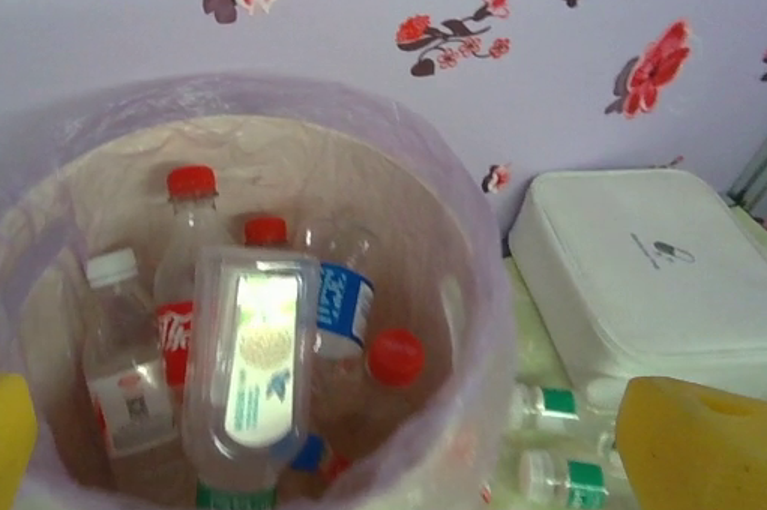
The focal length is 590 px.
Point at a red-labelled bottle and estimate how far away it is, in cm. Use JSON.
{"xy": [191, 185], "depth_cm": 37.4}
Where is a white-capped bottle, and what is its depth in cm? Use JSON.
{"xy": [128, 387], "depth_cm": 35.9}
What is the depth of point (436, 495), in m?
0.23
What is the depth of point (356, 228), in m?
0.42
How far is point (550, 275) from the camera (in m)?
0.63
